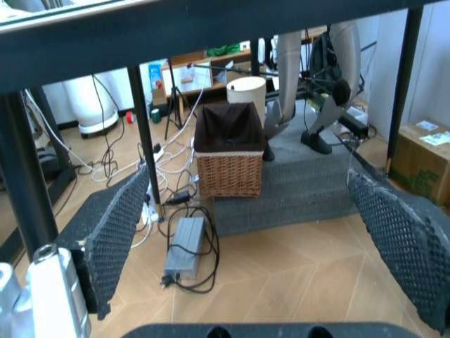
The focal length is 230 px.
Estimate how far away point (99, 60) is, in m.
0.225
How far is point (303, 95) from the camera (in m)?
1.928
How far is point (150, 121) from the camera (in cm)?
237.4
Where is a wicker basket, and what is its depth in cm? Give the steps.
Location: (228, 174)
Opposite edges: (199, 174), (261, 174)
Size in the image = 261 − 199 = 62 px
Actual size ≈ 28.6 cm
Distance = focal length × actual size / size in the image = 230 × 28.6 / 62 = 106.1 cm
